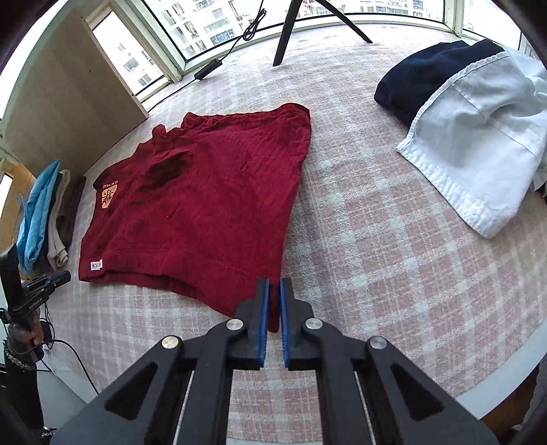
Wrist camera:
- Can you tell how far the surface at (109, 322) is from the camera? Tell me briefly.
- Maybe 21cm.
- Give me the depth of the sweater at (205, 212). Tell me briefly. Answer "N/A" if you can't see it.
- It's about 21cm away.
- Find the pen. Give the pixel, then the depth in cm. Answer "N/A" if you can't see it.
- N/A
